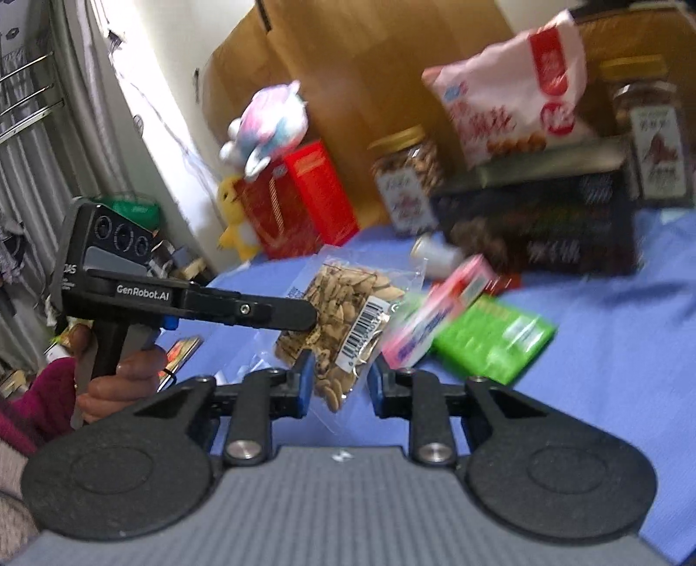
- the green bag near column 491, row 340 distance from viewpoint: 190 mm.
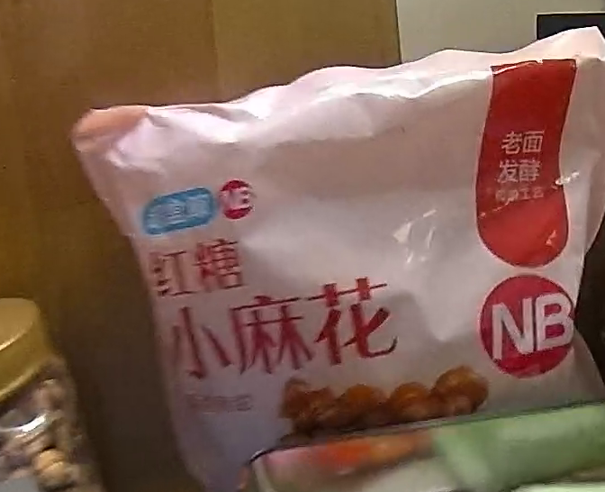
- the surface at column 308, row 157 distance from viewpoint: 264 mm.
